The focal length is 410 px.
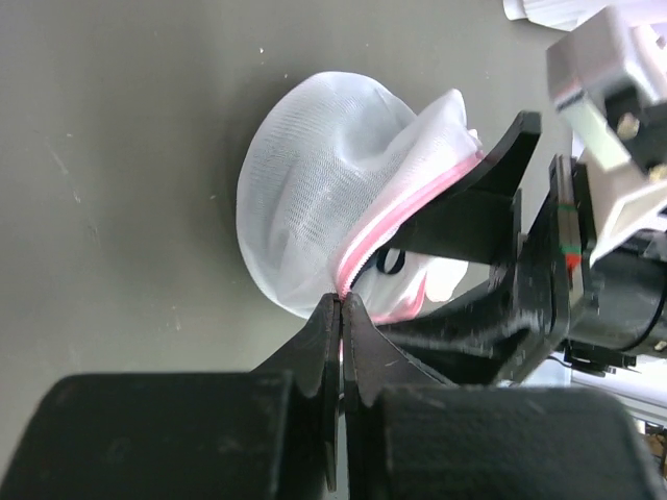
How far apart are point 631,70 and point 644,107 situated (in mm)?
12

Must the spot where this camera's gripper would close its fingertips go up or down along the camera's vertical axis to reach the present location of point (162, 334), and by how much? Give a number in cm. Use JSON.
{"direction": "down", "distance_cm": 2.5}

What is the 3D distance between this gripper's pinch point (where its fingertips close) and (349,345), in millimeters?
54

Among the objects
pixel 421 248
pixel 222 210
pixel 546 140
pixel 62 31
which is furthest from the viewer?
pixel 546 140

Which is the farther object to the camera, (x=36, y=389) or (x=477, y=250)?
(x=477, y=250)

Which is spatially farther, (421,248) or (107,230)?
(421,248)

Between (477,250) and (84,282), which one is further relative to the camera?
(477,250)

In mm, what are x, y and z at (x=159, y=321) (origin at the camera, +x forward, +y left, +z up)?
(212, 93, -37)

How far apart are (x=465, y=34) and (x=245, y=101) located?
0.281m

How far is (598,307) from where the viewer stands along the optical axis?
0.170 meters

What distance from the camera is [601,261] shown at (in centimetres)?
17.1

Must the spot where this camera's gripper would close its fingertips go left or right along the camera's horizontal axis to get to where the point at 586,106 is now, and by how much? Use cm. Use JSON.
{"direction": "right", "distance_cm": 7.3}

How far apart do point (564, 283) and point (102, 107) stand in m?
0.205

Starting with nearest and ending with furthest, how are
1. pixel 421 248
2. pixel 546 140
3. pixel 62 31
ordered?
pixel 62 31 < pixel 421 248 < pixel 546 140

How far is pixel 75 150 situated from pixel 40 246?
0.044 m

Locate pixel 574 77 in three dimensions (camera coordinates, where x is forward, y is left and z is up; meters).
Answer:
(0.124, -0.073, 0.054)

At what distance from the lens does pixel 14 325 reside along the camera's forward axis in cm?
16.7

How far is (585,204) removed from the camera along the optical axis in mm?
160

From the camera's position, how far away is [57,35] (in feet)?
0.548

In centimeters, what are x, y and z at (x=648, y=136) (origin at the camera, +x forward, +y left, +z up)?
(12.0, -9.2, 3.4)

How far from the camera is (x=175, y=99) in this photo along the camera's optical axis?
0.205m

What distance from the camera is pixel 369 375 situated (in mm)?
76

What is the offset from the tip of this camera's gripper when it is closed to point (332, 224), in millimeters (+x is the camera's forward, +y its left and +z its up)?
(36, 4, 31)

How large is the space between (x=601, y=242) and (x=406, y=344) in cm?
8.9

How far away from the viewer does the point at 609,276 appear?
0.557 ft

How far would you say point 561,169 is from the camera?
0.593ft

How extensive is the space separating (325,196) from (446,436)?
0.166 metres
